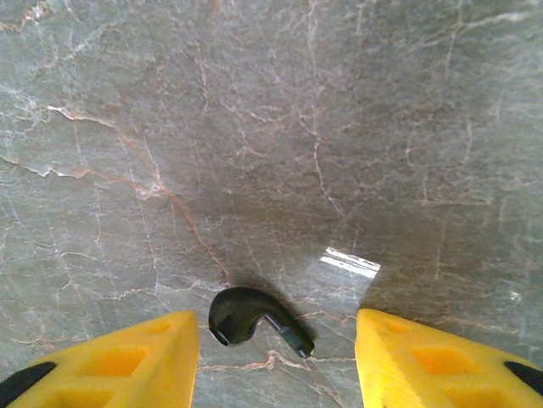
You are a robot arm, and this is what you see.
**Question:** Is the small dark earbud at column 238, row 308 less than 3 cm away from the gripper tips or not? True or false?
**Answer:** True

